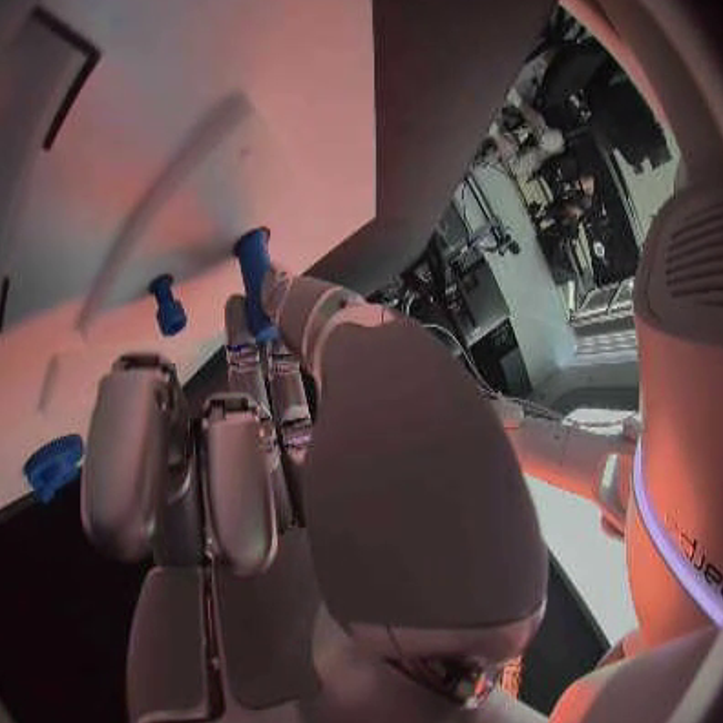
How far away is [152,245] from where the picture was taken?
6.9cm

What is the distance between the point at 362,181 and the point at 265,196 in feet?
0.248

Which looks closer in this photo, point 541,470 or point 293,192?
point 293,192

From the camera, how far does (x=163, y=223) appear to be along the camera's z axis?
0.067 metres

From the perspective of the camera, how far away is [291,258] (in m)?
0.176

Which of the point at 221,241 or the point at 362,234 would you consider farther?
the point at 362,234

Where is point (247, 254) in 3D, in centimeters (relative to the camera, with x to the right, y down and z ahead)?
(-5.7, -4.4, 11.2)

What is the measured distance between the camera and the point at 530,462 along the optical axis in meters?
0.373

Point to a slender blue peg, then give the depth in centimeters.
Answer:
[251,282], 12.0 centimeters

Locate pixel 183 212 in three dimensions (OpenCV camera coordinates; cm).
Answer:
(-6.5, -4.6, 7.1)

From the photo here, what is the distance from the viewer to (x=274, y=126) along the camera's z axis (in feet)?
0.245

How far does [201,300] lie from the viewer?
13.0 cm

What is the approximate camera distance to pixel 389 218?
0.809ft

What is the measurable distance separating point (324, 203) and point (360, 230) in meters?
0.089

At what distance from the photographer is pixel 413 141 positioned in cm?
14.3

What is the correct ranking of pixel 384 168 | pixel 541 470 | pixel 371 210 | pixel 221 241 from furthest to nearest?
pixel 541 470 → pixel 371 210 → pixel 384 168 → pixel 221 241

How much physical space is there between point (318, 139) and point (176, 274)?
0.083 m

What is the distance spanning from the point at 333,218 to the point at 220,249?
3.59 inches
